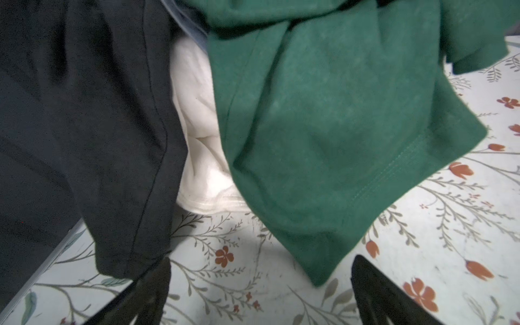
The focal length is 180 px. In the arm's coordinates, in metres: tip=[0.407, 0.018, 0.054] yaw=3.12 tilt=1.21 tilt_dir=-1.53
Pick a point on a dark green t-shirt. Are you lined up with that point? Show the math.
Dark green t-shirt: pixel (323, 135)
Going straight down, the gripper lands at: (269, 285)
Gap right in the image ≈ 0.040 m
Gap up in the image ≈ 0.046 m
Image right, in the arm's axes = (cos(yaw), sin(yaw)) = (cos(3.12), sin(3.12)) = (-1.000, 0.022)
Image up, in the arm's axes = (-sin(yaw), cos(yaw)) = (-0.022, -1.000)
Move = gap right × image right + gap up × image up = 0.040 × (-1.000, 0.022) + 0.046 × (-0.022, -1.000) = (-0.041, -0.045) m
New position = tip + move = (0.407, 0.018) + (-0.041, -0.045) = (0.366, -0.027) m
Length of the move = √((-0.041)² + (-0.045)²) = 0.061 m
Lined up (within 0.02 m)? 0.061 ≥ 0.02, so no
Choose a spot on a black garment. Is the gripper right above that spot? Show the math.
Black garment: pixel (84, 126)
Going straight down, the gripper lands at: (269, 285)
Gap right in the image ≈ -0.091 m
Gap up in the image ≈ 0.060 m
Image right, in the arm's axes = (cos(yaw), sin(yaw)) = (cos(3.12), sin(3.12)) = (-1.000, 0.022)
Image up, in the arm's axes = (-sin(yaw), cos(yaw)) = (-0.022, -1.000)
Move = gap right × image right + gap up × image up = -0.091 × (-1.000, 0.022) + 0.060 × (-0.022, -1.000) = (0.090, -0.062) m
New position = tip + move = (0.407, 0.018) + (0.090, -0.062) = (0.497, -0.044) m
Length of the move = √(0.090² + (-0.062)²) = 0.109 m
Lined up (within 0.02 m)? 0.109 ≥ 0.02, so no
